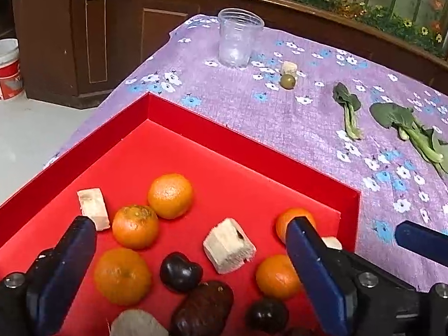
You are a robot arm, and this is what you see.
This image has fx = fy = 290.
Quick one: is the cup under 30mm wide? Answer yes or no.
no
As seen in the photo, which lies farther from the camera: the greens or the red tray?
greens
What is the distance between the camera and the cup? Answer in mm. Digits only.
442
